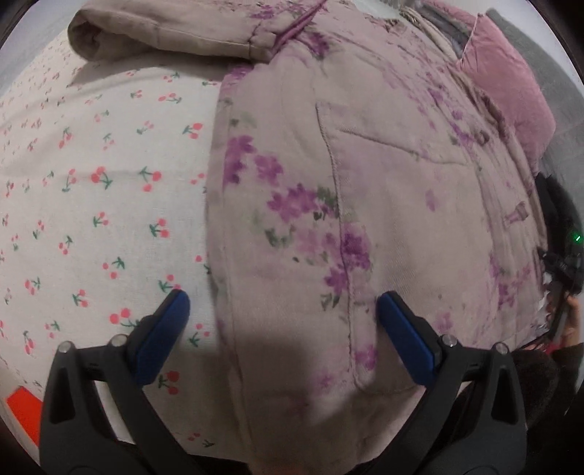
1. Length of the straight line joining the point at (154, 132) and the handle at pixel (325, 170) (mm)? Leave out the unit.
Can't see any handle
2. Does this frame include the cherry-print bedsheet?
Yep
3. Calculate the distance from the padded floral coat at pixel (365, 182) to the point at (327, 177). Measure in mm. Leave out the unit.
23
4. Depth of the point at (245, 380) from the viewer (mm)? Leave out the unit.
78
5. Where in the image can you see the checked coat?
Not in frame
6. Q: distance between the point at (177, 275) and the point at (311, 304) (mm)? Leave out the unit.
60
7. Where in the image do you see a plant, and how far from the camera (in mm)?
Not found
